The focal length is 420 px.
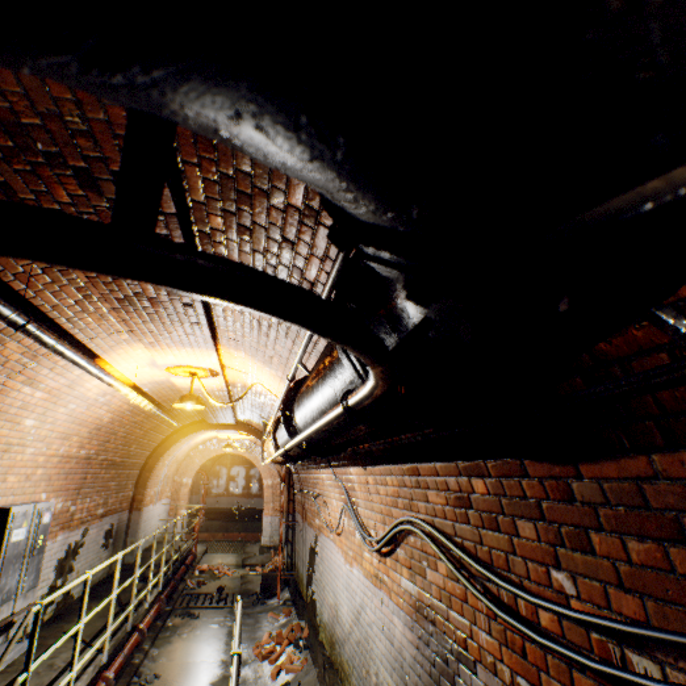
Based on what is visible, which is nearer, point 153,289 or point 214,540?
point 153,289

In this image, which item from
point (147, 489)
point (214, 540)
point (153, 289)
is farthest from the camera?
point (214, 540)

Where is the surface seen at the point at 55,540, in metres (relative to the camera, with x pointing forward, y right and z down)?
(6.81, -4.87, 3.34)

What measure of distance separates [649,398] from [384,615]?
3.81 metres

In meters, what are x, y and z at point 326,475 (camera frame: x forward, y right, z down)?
(6.79, -0.29, 2.12)

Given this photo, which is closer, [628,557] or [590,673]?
[628,557]

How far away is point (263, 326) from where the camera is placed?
12.9ft

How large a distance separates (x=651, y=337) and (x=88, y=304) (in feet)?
13.1

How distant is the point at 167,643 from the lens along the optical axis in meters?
8.50

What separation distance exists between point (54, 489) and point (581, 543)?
7.53 metres

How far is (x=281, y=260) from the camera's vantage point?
2.63 metres

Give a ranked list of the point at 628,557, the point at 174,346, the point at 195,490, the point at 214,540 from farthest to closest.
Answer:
the point at 195,490, the point at 214,540, the point at 174,346, the point at 628,557

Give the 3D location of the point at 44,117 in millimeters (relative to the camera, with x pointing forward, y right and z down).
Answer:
(1629, -1227, -923)

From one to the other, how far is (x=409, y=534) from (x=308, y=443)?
4.26 ft

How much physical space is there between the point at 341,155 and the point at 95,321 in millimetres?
4473

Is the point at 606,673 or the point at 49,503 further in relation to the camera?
the point at 49,503

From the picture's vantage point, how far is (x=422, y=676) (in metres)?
3.24

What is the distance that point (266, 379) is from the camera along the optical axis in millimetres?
5876

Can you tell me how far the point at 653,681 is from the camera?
4.46ft

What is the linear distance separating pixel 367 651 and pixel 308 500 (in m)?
4.88

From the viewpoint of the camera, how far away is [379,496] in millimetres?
4198

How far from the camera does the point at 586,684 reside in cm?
172

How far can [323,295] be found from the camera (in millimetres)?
1629
